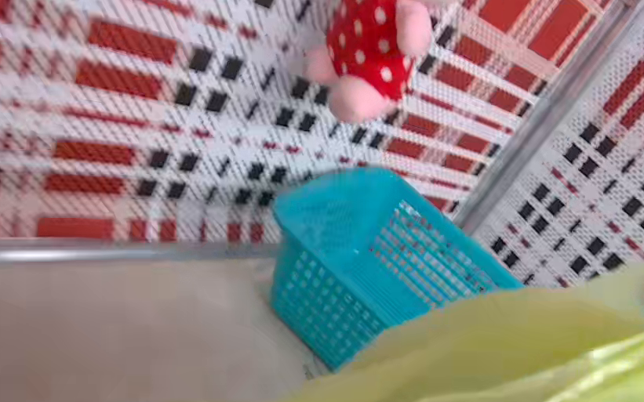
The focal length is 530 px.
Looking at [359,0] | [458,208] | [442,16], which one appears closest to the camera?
[359,0]

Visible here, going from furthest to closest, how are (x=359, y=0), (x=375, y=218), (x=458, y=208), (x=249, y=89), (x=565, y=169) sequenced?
(x=458, y=208) → (x=565, y=169) → (x=375, y=218) → (x=249, y=89) → (x=359, y=0)

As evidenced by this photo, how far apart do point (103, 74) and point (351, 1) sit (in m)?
0.196

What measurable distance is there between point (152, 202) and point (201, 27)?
17.6cm

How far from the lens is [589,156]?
0.728m

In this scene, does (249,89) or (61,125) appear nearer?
(61,125)

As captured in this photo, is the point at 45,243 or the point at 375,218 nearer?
the point at 45,243

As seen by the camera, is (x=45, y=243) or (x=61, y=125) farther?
(x=45, y=243)

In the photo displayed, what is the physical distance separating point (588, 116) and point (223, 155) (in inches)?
20.12

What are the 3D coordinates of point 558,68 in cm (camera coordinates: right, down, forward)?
(33.2, -17.0, 73.7)

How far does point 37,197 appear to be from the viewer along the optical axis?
47.3 cm

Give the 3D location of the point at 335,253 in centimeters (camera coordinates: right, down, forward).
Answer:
(1.9, 6.3, 65.0)

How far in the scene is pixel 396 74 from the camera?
417 millimetres

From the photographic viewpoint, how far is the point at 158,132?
0.493 m

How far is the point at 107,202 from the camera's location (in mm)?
514

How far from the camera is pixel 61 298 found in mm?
423

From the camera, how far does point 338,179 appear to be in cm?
57.7

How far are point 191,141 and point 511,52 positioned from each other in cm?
40.1

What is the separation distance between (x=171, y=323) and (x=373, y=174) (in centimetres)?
29.8

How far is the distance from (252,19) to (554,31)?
0.411 meters

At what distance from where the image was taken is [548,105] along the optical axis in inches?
29.75

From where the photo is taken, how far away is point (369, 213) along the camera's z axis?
2.195 ft

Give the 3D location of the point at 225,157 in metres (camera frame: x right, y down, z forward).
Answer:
(-0.095, -0.039, 0.553)
